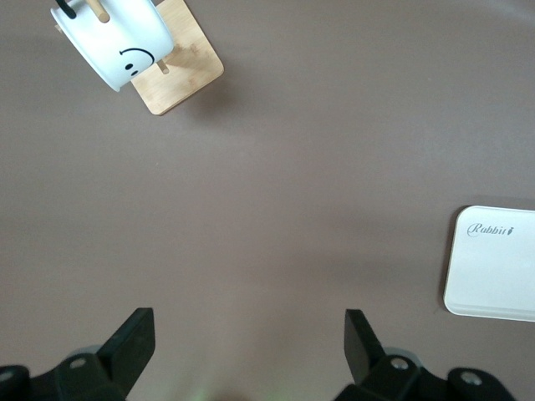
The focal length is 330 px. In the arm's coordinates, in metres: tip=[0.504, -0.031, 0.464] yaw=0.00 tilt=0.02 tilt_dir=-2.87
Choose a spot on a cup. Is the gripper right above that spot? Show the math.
Cup: pixel (121, 46)
Where the gripper would land: (270, 212)
Error right in the picture ≈ -0.142 m
Error up in the picture ≈ 0.209 m
Picture right, in the arm's axes = (cos(yaw), sin(yaw)) = (cos(0.00), sin(0.00)) = (1.000, 0.000)
Picture up, in the arm's axes = (-sin(yaw), cos(yaw)) = (0.000, 1.000)
Move = error right × picture right + error up × picture up = -0.142 × (1.000, 0.000) + 0.209 × (0.000, 1.000) = (-0.142, 0.209) m
New position = tip + move = (0.504, -0.031) + (-0.142, 0.209) = (0.362, 0.178) m
Distance to move = √((-0.142)² + 0.209²) = 0.253 m
Lined up (within 0.02 m)? 0.253 ≥ 0.02, so no
